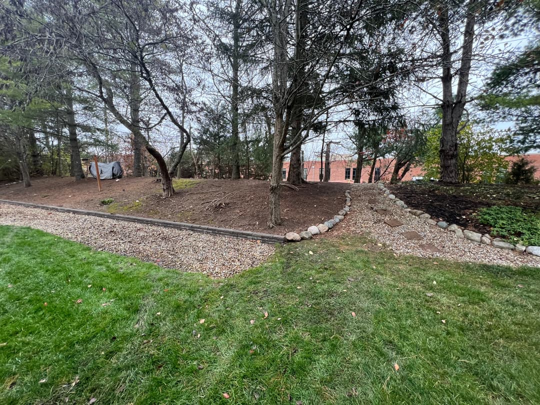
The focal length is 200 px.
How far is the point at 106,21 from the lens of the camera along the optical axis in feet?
11.9

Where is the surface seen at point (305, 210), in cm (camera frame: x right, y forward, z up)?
(90, 500, -19)

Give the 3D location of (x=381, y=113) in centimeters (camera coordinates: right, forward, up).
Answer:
(281, 503, 226)

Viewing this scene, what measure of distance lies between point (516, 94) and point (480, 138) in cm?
355

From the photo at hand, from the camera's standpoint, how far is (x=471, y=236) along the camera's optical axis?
3564 mm

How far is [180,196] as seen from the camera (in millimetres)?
6699

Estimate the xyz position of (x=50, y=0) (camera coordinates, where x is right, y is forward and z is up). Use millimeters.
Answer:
(-3345, 3025, 3071)

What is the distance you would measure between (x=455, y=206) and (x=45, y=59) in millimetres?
8675

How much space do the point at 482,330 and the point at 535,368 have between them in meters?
0.36

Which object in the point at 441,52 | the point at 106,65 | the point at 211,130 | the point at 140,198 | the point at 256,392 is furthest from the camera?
the point at 211,130

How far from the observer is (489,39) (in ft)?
9.91

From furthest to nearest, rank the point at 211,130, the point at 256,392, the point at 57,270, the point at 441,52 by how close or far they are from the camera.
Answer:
the point at 211,130
the point at 441,52
the point at 57,270
the point at 256,392

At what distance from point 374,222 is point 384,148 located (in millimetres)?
7542

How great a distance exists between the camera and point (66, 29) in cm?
333

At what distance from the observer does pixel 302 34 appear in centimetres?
405

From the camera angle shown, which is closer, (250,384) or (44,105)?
(250,384)

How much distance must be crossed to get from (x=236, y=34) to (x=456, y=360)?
6861 mm

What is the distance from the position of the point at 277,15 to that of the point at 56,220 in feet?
24.1

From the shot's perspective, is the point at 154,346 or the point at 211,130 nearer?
the point at 154,346

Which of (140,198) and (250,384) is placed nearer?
(250,384)

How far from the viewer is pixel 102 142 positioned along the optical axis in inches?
399

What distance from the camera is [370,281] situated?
8.21ft

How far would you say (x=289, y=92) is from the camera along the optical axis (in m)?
3.65
